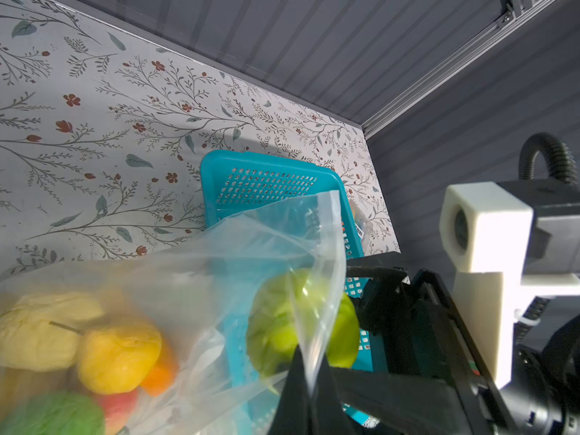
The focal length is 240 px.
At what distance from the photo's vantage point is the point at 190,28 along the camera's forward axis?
46.9cm

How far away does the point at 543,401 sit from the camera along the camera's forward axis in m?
0.13

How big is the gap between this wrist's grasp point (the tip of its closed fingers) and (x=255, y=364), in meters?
0.04

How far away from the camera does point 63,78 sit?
0.34 metres

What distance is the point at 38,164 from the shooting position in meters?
0.30

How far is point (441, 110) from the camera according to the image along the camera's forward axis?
672 millimetres

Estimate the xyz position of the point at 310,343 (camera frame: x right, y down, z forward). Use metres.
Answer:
(0.008, 0.041, 0.085)

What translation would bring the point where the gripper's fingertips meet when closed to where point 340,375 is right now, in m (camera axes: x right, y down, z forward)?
(0.017, 0.017, 0.017)

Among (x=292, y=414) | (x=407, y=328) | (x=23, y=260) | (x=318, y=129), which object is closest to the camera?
(x=292, y=414)

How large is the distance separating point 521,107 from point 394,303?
65.8 centimetres

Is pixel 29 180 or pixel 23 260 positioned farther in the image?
pixel 29 180

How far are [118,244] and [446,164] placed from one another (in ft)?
2.50

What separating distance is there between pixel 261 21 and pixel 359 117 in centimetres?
44.4

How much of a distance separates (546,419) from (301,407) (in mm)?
171

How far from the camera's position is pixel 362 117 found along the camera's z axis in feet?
2.67

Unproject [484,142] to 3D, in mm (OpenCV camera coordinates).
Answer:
(502, -181, 591)

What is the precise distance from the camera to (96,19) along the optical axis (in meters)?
0.39

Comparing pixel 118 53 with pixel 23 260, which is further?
pixel 118 53

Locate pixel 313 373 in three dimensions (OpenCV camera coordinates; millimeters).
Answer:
(7, 45, 75)

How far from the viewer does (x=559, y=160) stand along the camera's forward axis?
96 millimetres

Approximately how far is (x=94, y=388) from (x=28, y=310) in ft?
0.25

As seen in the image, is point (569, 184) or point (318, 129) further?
point (318, 129)

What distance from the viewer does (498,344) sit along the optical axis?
0.10m

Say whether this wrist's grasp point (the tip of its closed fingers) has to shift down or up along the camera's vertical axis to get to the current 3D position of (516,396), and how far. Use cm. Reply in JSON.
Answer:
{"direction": "down", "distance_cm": 4.6}

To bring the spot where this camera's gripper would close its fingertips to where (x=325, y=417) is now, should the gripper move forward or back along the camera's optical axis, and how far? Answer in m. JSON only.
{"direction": "back", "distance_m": 0.033}

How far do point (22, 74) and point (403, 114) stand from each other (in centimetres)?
83.2

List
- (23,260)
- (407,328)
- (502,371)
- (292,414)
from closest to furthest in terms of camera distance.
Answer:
(292,414) → (502,371) → (407,328) → (23,260)
